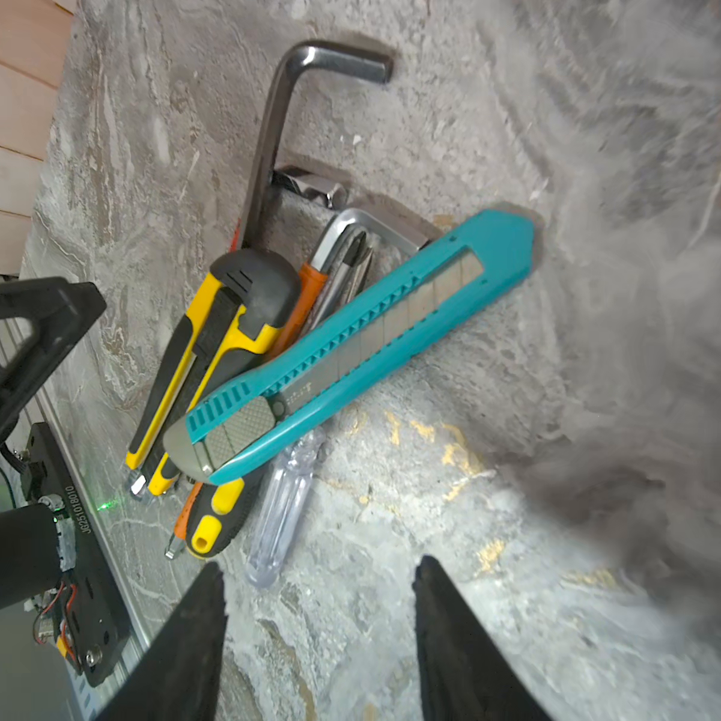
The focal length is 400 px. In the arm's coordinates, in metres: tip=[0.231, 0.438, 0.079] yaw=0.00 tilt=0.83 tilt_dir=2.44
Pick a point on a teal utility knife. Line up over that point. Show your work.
Teal utility knife: at (285, 396)
Where the gripper would land: (421, 508)
Gap right in the image ≈ -0.045 m
Gap up in the image ≈ 0.036 m
Image right, in the arm's axes = (cos(yaw), sin(yaw)) = (cos(0.00), sin(0.00)) = (1.000, 0.000)
Image up, in the arm's axes = (-sin(yaw), cos(yaw)) = (0.000, 1.000)
Move = gap right × image right + gap up × image up = -0.045 × (1.000, 0.000) + 0.036 × (0.000, 1.000) = (-0.045, 0.036) m
Goal = tip + move = (0.231, 0.438) + (-0.045, 0.036) = (0.186, 0.474) m
Length of the move = √((-0.045)² + 0.036²) = 0.058 m
Lined up already (within 0.02 m)? 0.058 ≥ 0.02, so no
